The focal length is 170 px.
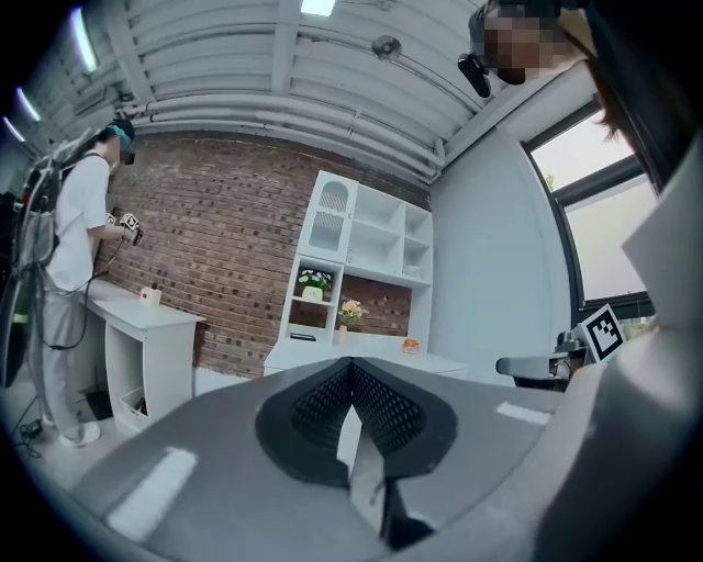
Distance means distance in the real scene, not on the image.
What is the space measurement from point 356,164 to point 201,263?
177.5cm

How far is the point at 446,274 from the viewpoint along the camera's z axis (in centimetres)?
144.7

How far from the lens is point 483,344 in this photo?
95.2 centimetres

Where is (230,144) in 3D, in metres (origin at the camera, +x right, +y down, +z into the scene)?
(-1.246, -1.372, 1.188)

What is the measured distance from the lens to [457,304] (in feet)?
4.143

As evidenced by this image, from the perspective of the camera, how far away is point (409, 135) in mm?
1554

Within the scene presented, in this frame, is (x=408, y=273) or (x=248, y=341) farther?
(x=408, y=273)

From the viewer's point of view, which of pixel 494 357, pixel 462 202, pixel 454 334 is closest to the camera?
pixel 494 357

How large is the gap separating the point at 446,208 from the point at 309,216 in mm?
1489

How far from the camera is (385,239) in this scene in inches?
51.68

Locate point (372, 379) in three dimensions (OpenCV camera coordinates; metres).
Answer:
(0.010, 0.047, 0.070)

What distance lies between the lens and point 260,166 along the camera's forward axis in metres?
1.265

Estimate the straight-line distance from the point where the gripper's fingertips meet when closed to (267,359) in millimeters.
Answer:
573

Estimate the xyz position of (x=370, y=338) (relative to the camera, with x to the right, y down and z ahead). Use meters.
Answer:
(0.146, 0.473, 1.242)

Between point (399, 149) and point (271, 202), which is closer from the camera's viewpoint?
point (271, 202)

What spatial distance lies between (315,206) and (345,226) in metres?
0.234

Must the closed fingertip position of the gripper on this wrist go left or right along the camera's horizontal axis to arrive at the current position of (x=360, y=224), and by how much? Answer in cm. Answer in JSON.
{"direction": "right", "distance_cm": 5.5}

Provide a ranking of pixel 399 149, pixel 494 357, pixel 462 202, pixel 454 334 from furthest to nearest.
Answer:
pixel 399 149
pixel 462 202
pixel 454 334
pixel 494 357

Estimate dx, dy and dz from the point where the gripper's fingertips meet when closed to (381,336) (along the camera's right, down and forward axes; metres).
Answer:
(0.229, 0.415, 1.163)

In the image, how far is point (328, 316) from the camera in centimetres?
108.4

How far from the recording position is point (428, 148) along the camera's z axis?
5.355 feet

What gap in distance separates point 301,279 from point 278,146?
4.876 feet

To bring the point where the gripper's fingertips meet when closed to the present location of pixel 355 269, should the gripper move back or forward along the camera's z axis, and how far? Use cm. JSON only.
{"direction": "forward", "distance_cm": 99.6}

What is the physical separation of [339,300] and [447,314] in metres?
0.958

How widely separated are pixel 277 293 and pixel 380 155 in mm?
1740

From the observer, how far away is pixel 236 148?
120.6 centimetres

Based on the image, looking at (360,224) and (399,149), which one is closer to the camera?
(360,224)
